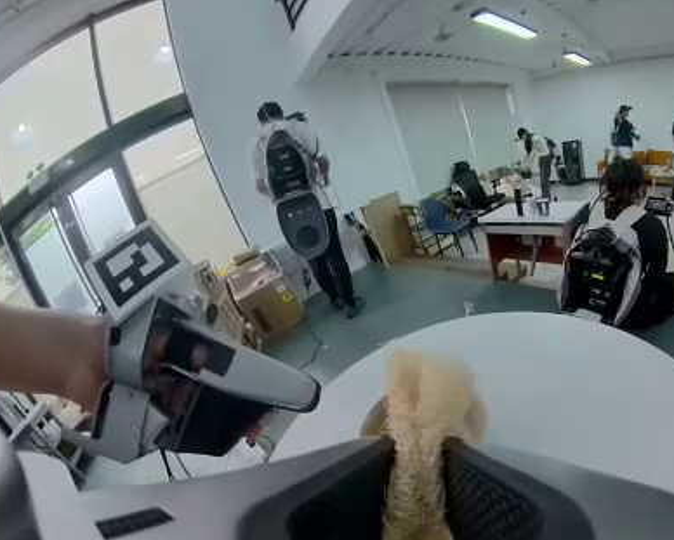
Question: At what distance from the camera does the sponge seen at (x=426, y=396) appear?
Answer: ~8.8 cm.

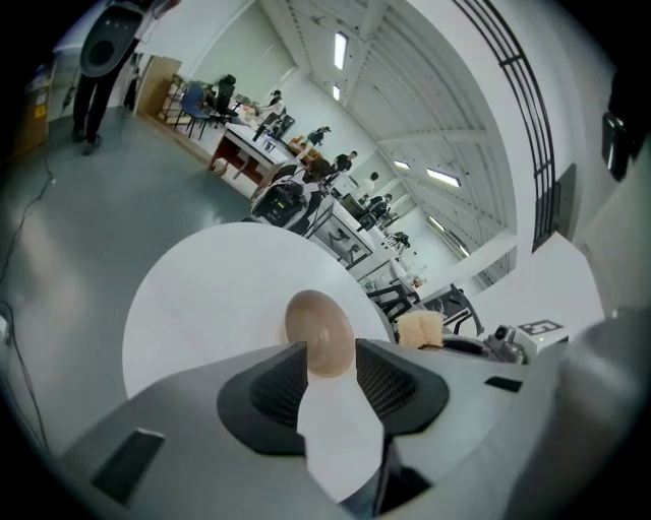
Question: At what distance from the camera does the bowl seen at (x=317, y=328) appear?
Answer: ~22.1 cm.

